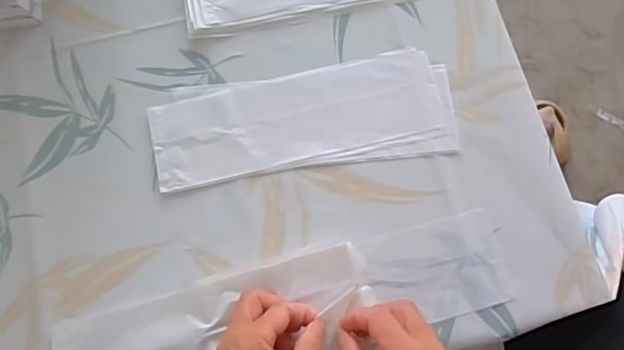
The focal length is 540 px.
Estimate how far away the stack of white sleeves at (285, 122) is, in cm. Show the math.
Opposite edges: (151, 142), (451, 98)
True size ≈ 26.9 cm
Size in pixels = sqrt((451 - 151)^2 + (142 - 98)^2) = 303 px
Distance from the camera = focal length * true size / size in pixels = 540 * 26.9 / 303 = 47.9 cm
